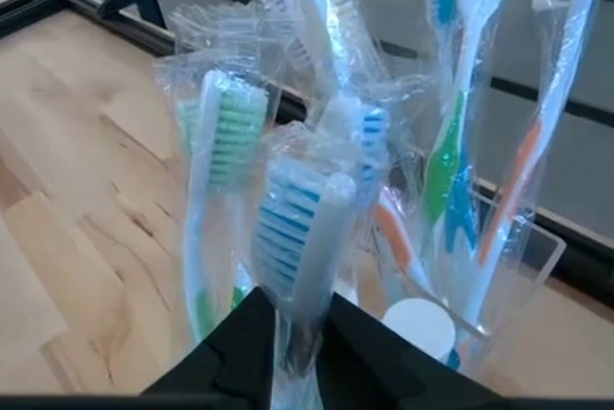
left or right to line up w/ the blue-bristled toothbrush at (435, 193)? right
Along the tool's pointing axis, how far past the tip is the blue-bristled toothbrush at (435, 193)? about 3.3 in
